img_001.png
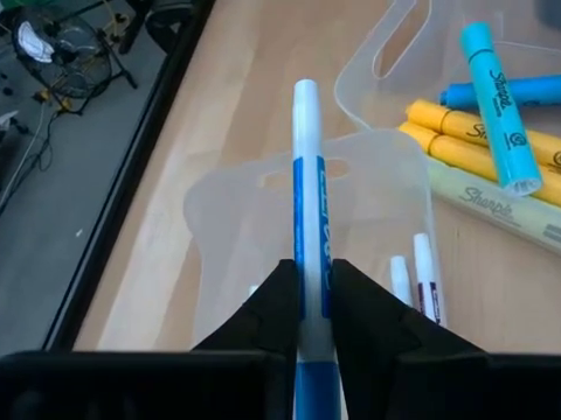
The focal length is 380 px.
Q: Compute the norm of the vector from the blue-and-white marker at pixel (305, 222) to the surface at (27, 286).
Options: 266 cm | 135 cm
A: 266 cm
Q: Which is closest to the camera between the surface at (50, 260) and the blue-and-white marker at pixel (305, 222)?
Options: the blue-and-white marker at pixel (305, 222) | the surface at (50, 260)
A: the blue-and-white marker at pixel (305, 222)
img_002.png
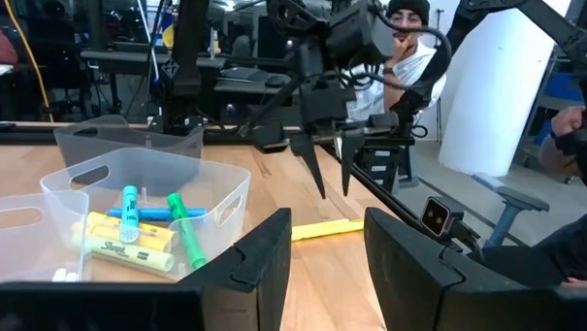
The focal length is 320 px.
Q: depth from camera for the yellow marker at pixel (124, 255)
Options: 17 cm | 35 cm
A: 35 cm
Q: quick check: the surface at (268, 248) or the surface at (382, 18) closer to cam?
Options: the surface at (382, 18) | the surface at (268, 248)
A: the surface at (268, 248)
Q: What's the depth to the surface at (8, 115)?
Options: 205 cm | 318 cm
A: 205 cm
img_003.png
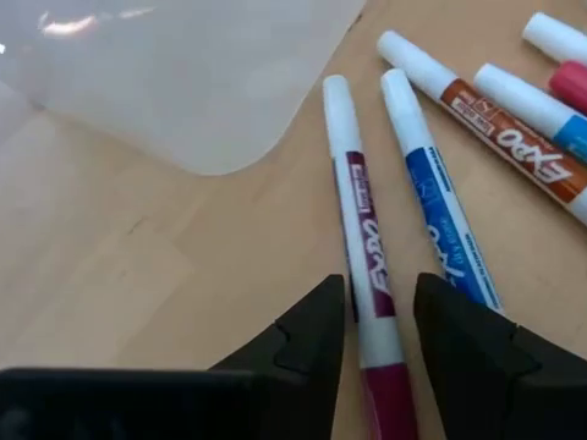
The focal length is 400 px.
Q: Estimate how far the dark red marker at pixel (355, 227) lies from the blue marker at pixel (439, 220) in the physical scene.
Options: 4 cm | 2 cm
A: 2 cm
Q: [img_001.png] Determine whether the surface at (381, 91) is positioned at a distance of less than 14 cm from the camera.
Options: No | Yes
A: No
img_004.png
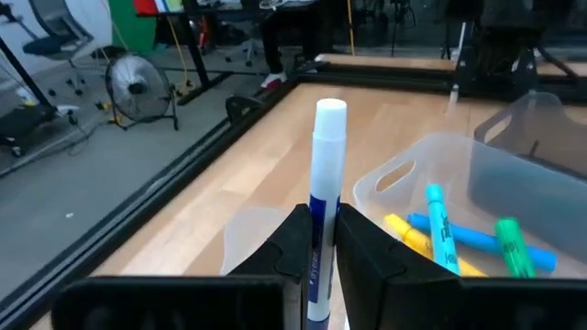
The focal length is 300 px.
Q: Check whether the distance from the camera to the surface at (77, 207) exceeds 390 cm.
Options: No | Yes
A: No
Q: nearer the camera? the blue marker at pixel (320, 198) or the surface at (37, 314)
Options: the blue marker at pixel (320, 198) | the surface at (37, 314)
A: the blue marker at pixel (320, 198)
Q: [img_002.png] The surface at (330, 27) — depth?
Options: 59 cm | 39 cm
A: 39 cm
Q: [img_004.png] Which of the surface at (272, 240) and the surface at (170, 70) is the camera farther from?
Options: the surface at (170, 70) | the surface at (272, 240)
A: the surface at (170, 70)
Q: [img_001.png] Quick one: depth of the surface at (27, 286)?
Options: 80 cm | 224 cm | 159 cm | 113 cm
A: 224 cm
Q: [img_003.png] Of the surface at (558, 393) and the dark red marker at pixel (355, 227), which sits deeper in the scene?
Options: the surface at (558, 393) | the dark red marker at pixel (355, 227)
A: the dark red marker at pixel (355, 227)
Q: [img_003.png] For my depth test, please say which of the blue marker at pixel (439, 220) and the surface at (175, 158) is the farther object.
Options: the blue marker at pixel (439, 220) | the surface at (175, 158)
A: the surface at (175, 158)
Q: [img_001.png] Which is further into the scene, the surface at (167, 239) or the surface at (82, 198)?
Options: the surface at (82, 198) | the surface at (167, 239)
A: the surface at (82, 198)
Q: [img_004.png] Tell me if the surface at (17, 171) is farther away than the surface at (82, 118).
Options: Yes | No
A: No
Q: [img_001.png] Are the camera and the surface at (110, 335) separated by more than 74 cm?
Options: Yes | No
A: No
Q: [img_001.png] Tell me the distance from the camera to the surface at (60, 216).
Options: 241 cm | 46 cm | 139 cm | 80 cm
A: 241 cm
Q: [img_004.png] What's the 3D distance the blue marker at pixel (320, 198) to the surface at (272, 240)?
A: 3 cm.
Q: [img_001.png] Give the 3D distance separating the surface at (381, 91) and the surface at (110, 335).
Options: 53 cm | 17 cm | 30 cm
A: 30 cm
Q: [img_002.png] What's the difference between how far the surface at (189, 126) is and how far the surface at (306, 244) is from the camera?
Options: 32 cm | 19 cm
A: 32 cm
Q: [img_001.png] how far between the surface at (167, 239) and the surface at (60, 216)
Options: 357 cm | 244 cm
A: 244 cm
